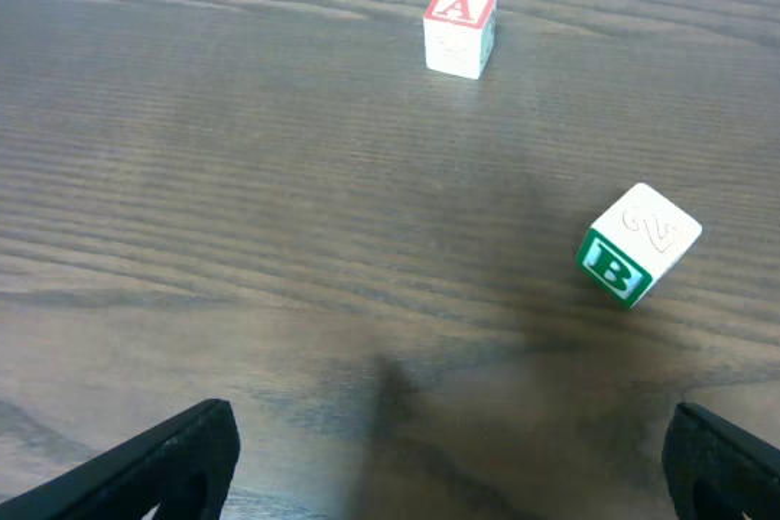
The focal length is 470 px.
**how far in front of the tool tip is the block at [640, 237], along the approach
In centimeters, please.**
8.7 centimeters

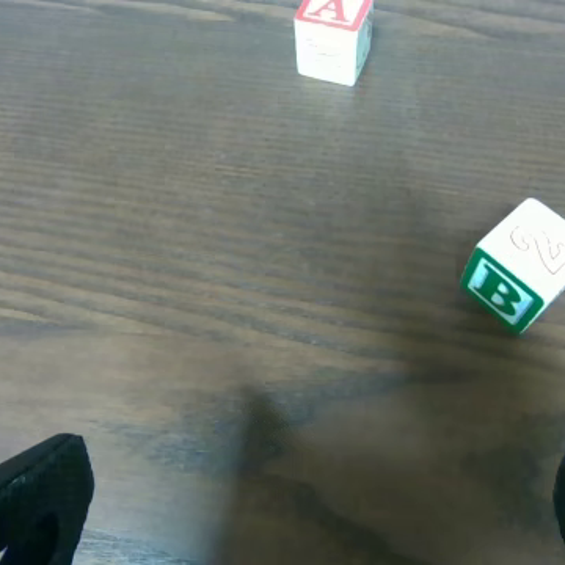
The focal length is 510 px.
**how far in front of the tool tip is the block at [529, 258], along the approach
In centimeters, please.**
8.7 centimeters

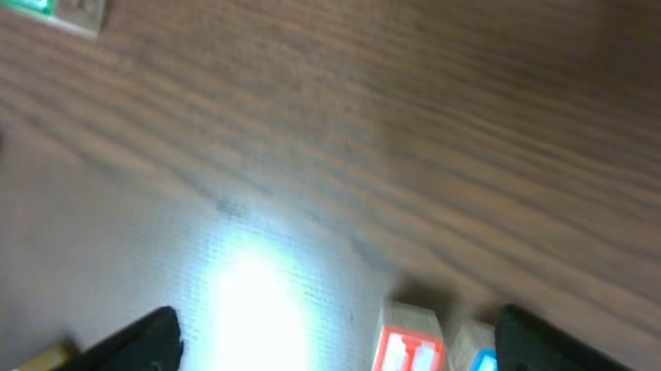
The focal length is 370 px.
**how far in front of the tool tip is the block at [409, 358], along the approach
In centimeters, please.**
5.7 centimeters

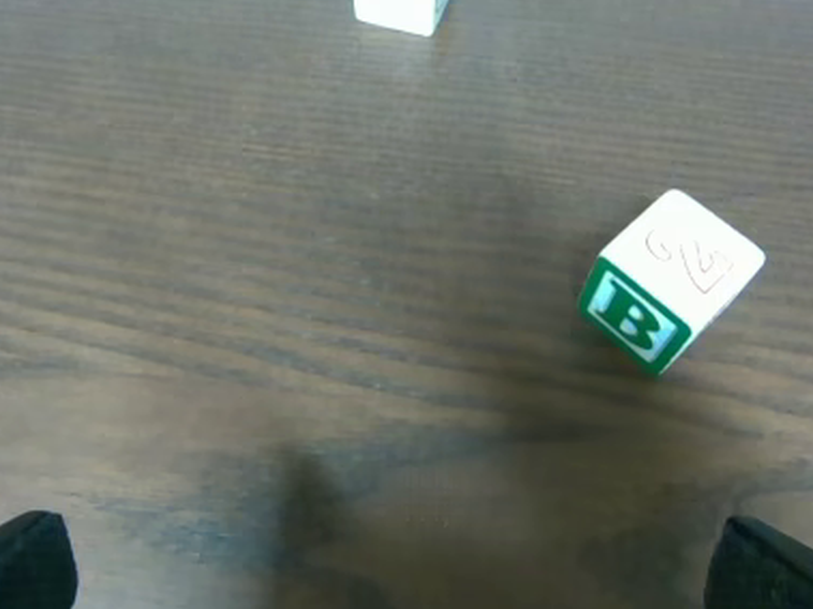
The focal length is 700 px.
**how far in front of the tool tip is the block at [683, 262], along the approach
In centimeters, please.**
8.9 centimeters

